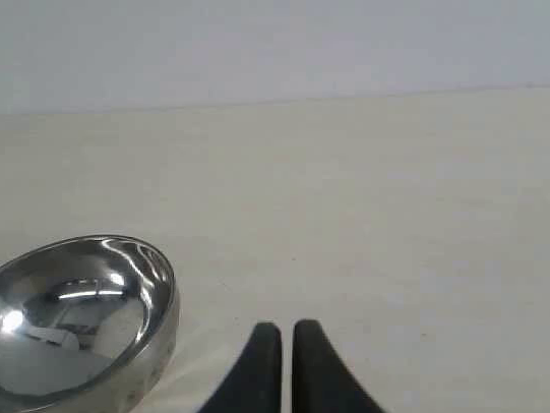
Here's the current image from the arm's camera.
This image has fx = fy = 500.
From the tips of the fingers, how far forward along the approach axis is the end steel bowl at (65,331)? A rough figure will do.
Answer:
Counting only the direction the gripper points, the end steel bowl at (65,331) is ahead of the jaw tips by 20 cm.
In which direction and by how much should the end effector translate sideways to align with the end steel bowl at (65,331)? A rough figure will do.
Answer:
The lateral shift required before the jaws line up with the end steel bowl at (65,331) is 15 cm to the left.
